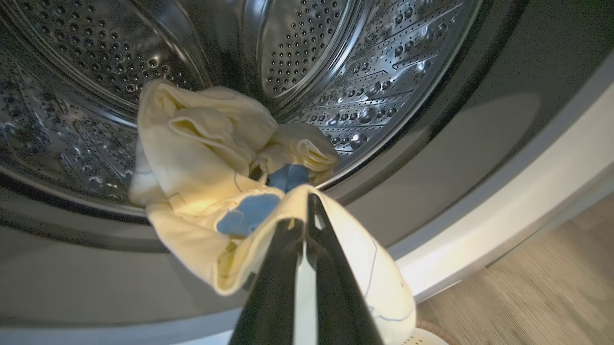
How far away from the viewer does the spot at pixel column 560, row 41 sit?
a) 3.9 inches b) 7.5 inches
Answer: a) 3.9 inches
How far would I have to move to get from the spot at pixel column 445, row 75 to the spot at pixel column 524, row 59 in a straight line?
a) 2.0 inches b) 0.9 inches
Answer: a) 2.0 inches
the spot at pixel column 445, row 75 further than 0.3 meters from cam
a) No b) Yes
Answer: a) No
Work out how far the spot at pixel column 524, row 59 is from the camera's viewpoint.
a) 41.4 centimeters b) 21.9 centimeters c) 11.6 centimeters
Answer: c) 11.6 centimeters
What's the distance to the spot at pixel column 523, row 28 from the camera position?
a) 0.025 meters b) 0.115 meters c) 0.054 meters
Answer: b) 0.115 meters
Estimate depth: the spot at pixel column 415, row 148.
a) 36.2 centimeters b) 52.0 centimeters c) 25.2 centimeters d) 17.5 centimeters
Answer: d) 17.5 centimeters
